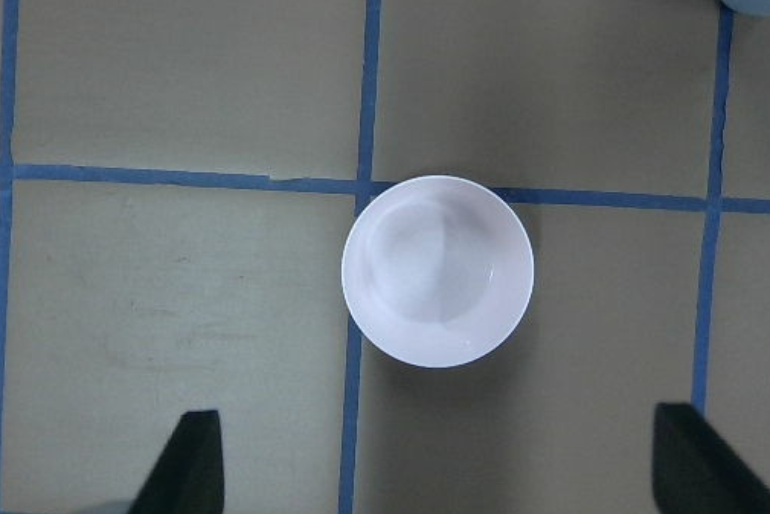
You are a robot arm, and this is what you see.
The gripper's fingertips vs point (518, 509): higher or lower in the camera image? higher
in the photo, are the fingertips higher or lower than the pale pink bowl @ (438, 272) lower
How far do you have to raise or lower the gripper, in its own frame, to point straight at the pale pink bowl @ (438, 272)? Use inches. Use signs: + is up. -1.9
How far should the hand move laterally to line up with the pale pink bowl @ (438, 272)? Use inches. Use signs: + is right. 1.0
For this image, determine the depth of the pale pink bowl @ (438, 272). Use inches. 18.9
